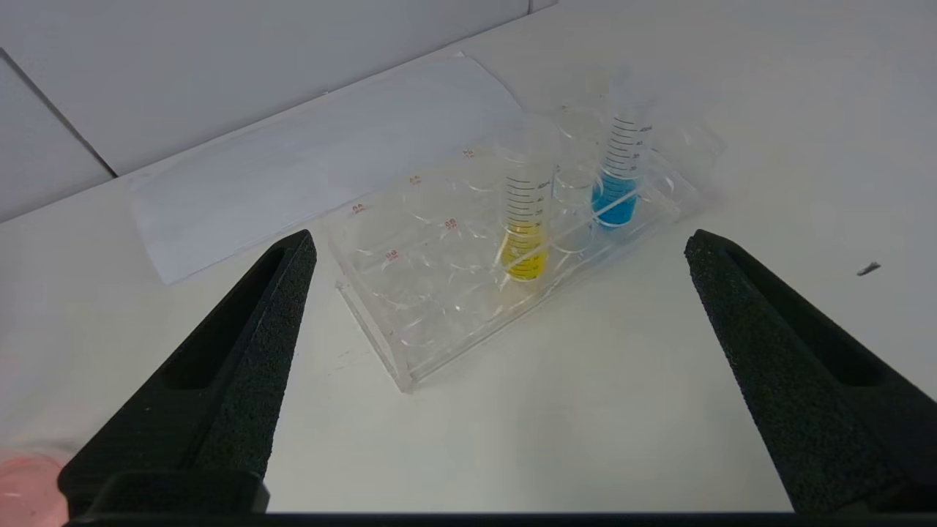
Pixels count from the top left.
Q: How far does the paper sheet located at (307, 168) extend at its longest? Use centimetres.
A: 30.8
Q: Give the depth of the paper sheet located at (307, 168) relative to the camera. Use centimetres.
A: 36.3
